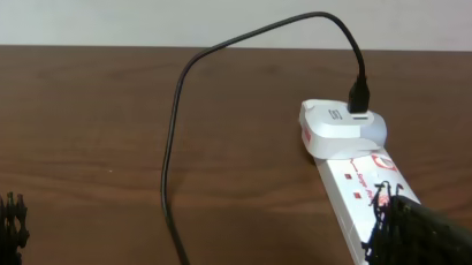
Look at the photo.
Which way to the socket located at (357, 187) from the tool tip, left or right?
I'd say right.

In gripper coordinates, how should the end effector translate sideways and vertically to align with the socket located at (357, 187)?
Move 139 millimetres right and 120 millimetres down.

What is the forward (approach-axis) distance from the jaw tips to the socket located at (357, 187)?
Around 176 millimetres forward.

